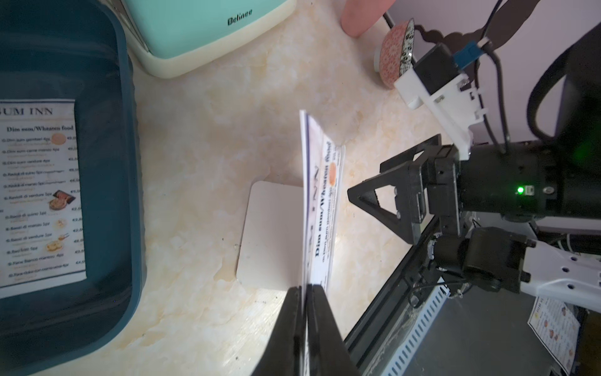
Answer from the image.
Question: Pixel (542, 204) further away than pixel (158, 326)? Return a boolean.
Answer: False

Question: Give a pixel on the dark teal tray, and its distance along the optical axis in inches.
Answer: (130, 162), 9 inches

